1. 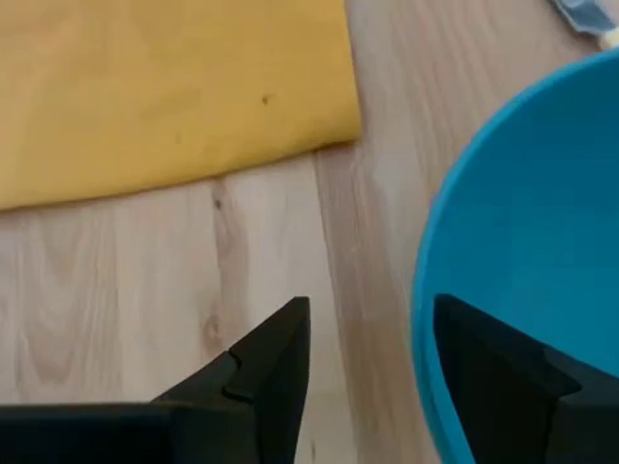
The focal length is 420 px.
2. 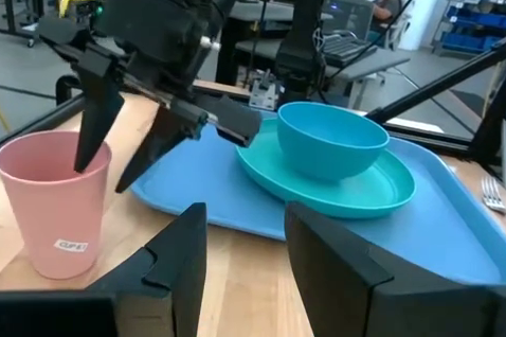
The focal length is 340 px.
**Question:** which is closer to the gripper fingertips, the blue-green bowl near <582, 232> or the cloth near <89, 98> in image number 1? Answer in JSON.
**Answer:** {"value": "blue-green bowl"}

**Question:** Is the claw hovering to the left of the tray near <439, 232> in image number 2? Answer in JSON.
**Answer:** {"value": true}

